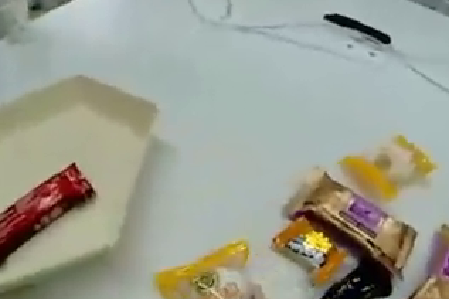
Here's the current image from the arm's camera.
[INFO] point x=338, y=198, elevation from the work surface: 0.018 m
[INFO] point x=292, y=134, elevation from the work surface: 0.000 m
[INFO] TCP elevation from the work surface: 0.029 m
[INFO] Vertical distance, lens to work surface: 0.162 m
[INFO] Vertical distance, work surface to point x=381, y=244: 0.015 m
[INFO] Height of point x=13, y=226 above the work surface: 0.018 m
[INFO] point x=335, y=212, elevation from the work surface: 0.017 m
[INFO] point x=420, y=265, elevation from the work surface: 0.000 m
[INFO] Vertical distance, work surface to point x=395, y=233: 0.016 m
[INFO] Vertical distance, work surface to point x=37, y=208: 0.018 m
